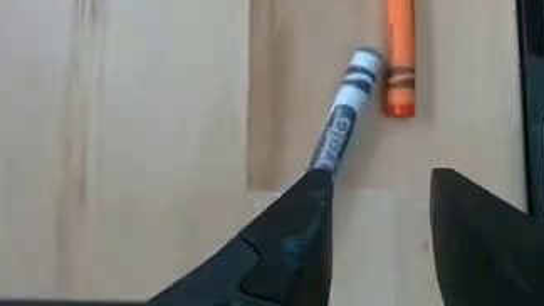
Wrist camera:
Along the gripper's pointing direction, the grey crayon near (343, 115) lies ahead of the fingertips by 4 cm.
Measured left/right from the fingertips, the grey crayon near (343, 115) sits 1 cm left.
